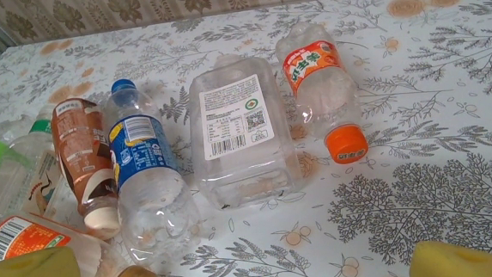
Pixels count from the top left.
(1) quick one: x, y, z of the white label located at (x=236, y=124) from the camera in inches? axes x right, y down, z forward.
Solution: (-0.1, -0.3, 11.5)
